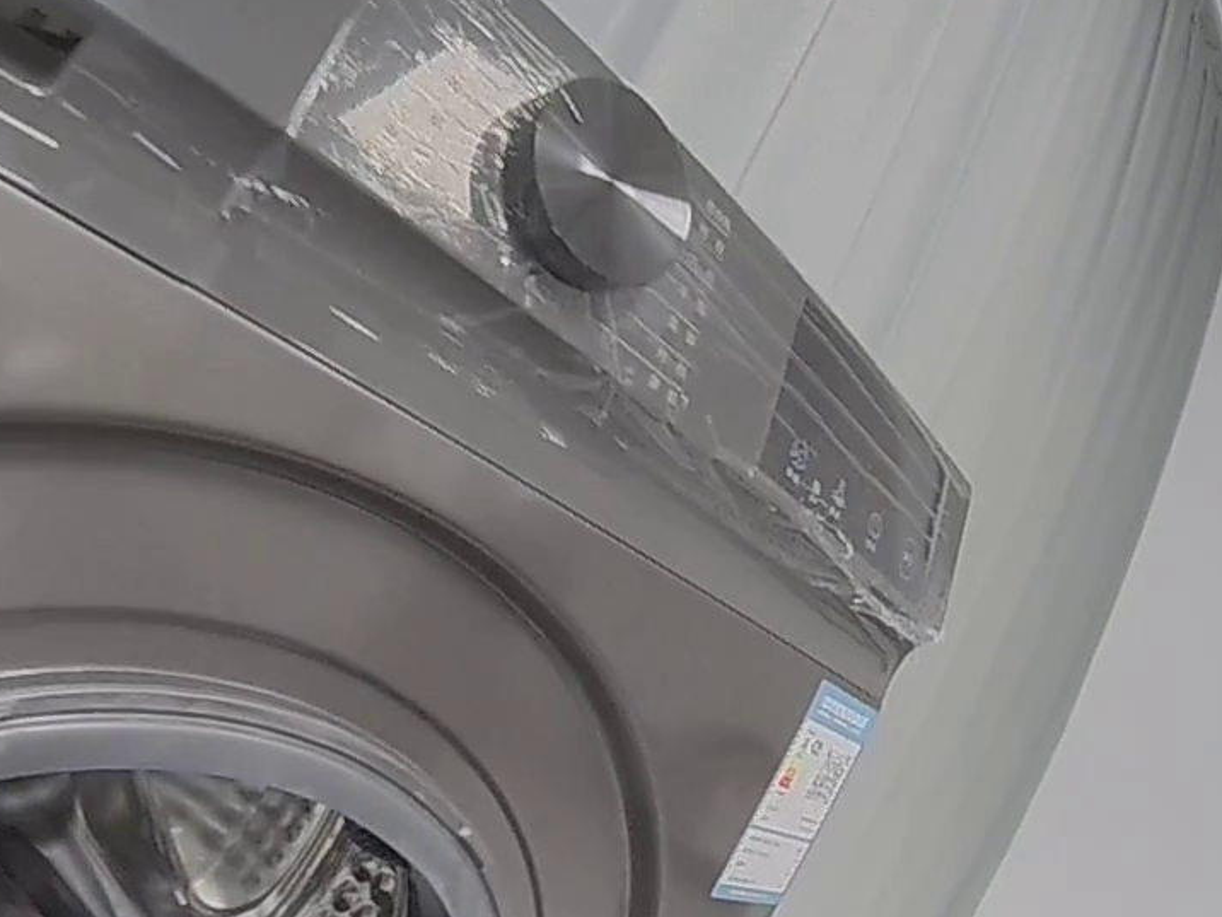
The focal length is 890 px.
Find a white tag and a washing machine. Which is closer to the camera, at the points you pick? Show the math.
White tag: pixel (838, 723), depth ≈ 40.3 cm
Washing machine: pixel (75, 523), depth ≈ 19.8 cm
Depths: 19.8 < 40.3
Closer to the camera: washing machine
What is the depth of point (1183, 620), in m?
2.15
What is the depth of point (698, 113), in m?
0.92
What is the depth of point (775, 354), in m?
0.30
